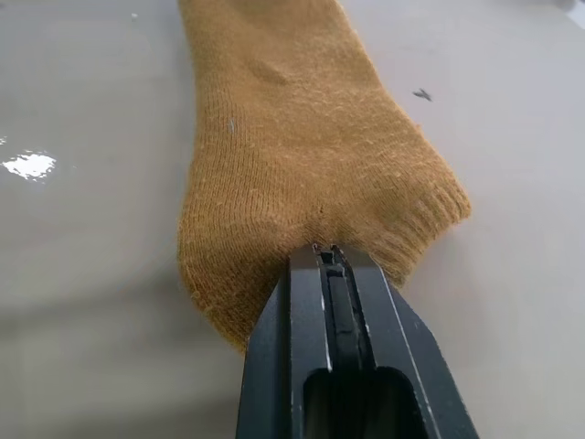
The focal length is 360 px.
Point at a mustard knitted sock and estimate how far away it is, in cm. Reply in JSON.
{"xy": [309, 155], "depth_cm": 11.9}
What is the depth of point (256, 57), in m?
0.145
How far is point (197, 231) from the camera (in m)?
0.096
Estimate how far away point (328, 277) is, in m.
0.077
